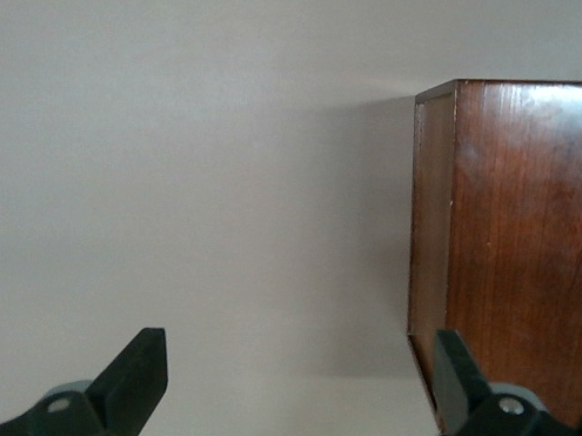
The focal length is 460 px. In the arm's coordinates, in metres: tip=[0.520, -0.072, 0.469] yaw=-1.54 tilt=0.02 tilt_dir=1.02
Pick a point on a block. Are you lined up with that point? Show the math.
Block: at (555, 228)
Where the gripper would land: (328, 200)
Offset right in the picture ≈ 0.217 m
Offset up in the picture ≈ -0.006 m
Picture right, in the arm's axes = (cos(yaw), sin(yaw)) = (cos(-1.54), sin(-1.54)) = (0.031, -1.000)
Picture up, in the arm's axes = (-sin(yaw), cos(yaw)) = (1.000, 0.031)
Move = offset right × picture right + offset up × picture up = 0.217 × (0.031, -1.000) + (-0.006) × (1.000, 0.031) = (0.001, -0.217) m
Goal = tip + move = (0.520, -0.072) + (0.001, -0.217) = (0.521, -0.289) m
Distance to move = √(0.001² + (-0.217)²) = 0.217 m
Lined up (within 0.02 m)? 0.217 ≥ 0.02, so no
